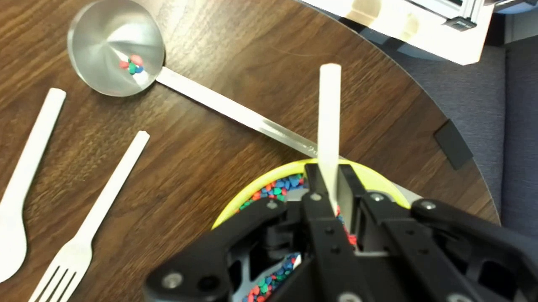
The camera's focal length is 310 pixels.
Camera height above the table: 26.5 cm
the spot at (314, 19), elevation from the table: 0.0 cm
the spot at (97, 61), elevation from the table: 3.2 cm
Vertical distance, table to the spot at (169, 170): 0.0 cm
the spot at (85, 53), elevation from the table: 4.2 cm
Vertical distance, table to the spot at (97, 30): 3.9 cm
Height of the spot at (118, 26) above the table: 3.1 cm
